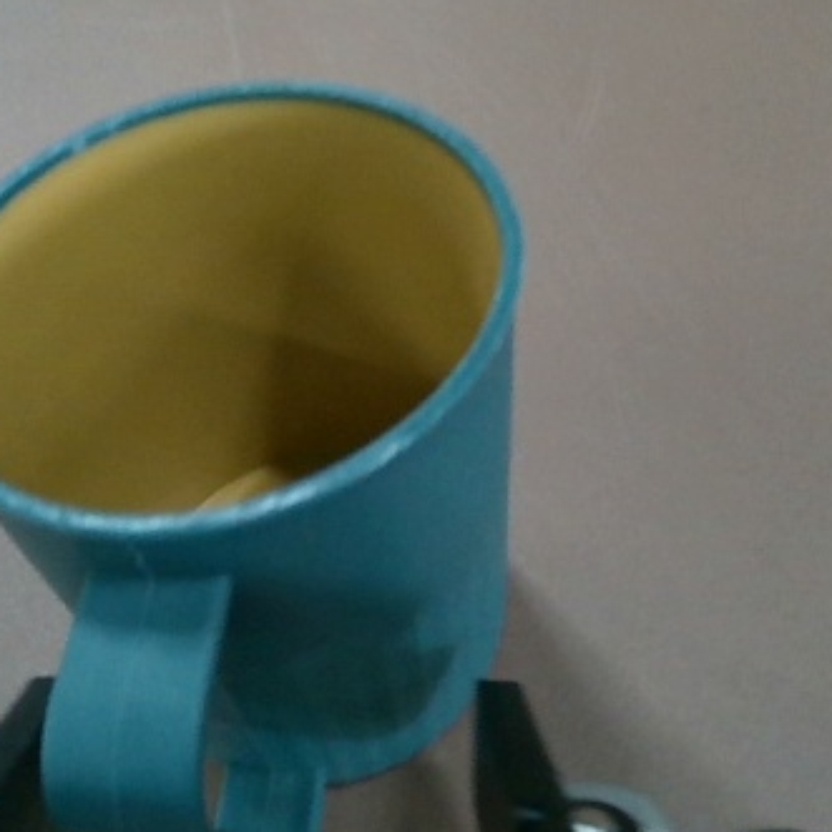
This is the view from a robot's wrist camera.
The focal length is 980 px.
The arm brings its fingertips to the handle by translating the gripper 11 mm left, 34 mm up and 59 mm back.
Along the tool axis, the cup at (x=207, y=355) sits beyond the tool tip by 36 mm.
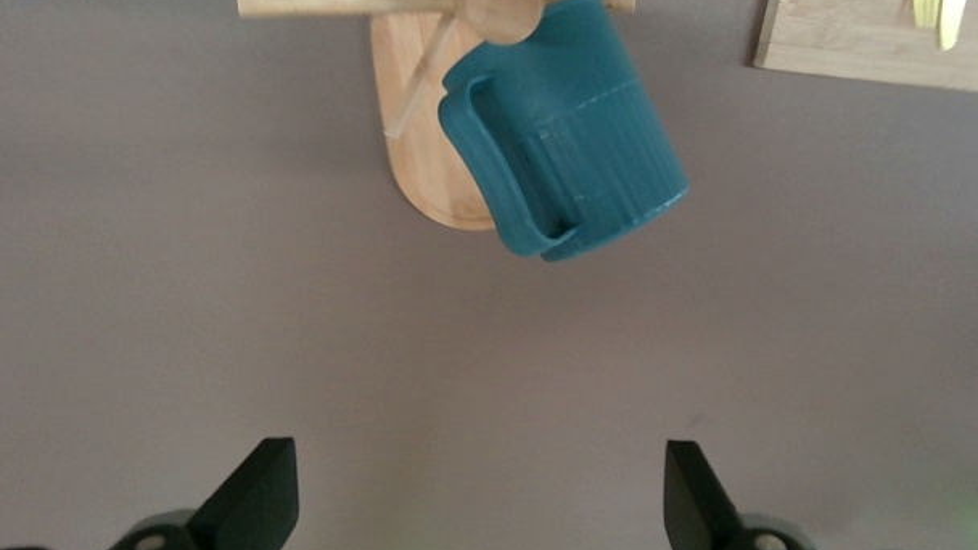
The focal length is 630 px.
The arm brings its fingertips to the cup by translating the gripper 22 mm right, 105 mm up and 94 mm forward.
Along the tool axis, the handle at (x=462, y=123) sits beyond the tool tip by 84 mm.
